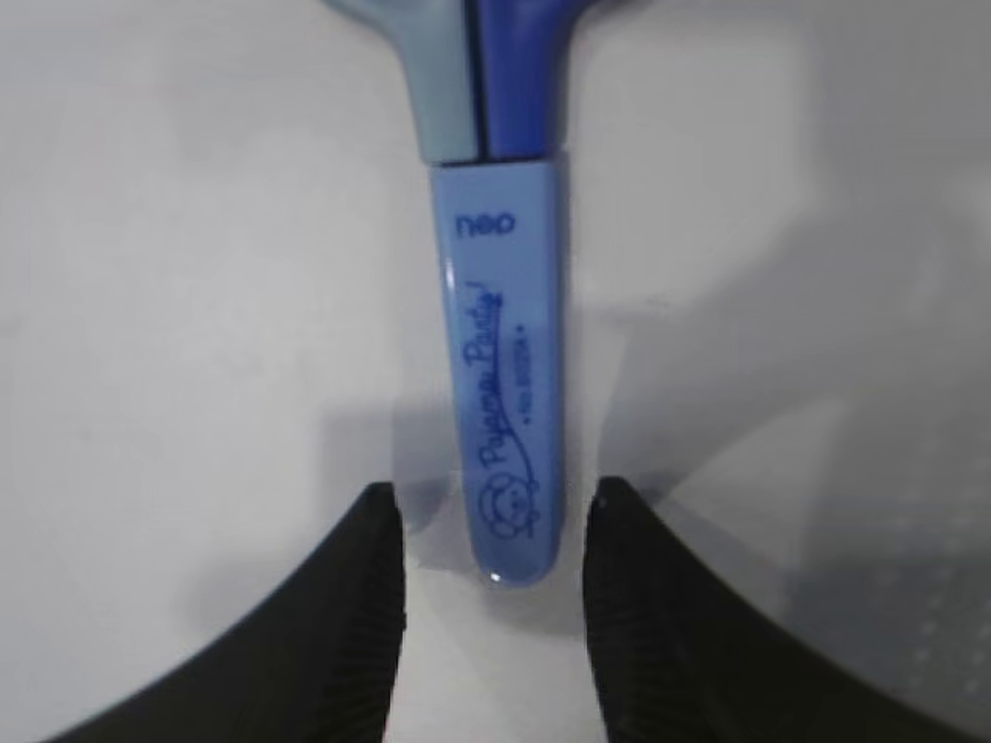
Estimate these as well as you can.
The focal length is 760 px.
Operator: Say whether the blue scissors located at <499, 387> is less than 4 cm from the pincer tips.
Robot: yep
